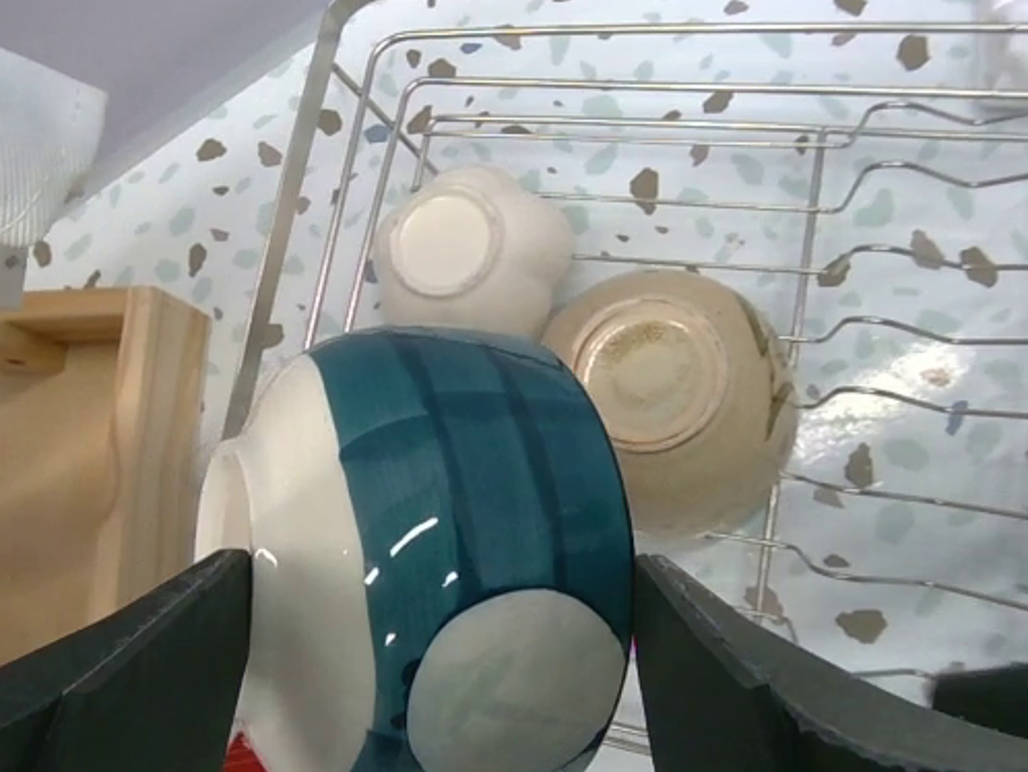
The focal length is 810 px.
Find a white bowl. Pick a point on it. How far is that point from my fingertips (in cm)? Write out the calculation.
Where the fingertips would meet: pixel (441, 571), depth ≈ 14.8 cm
White bowl: pixel (475, 254), depth ≈ 35.3 cm
Ahead = object depth - fingertip depth = 35.3 - 14.8 = 20.5 cm
Right of the fingertips ≈ 0.4 cm
Down from the fingertips ≈ -10.5 cm
Distance = √(ahead² + right² + down²) = √(20.5² + 0.4² + (-10.5)²) = 23.0 cm
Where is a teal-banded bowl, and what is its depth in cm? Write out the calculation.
Location: (420, 488)
Edge pixels: (253, 616), (628, 524)
Span in the image = √((628 - 253)² + (616 - 524)²) = 386 px
Physical span ≈ 6.8 cm
Depth = focal length × physical span / span in the image = 810 × 6.8 / 386 = 14.3 cm
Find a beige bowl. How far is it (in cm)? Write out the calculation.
Location: (682, 368)
Edge pixels: (628, 275), (748, 517)
Span in the image = √((748 - 628)² + (517 - 275)²) = 270 px
Physical span ≈ 10.8 cm
Depth = focal length × physical span / span in the image = 810 × 10.8 / 270 = 32.4 cm
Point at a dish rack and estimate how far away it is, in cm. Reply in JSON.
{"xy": [923, 188], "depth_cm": 37.2}
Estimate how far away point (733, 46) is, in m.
0.408
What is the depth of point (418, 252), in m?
0.361
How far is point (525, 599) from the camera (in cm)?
13.3
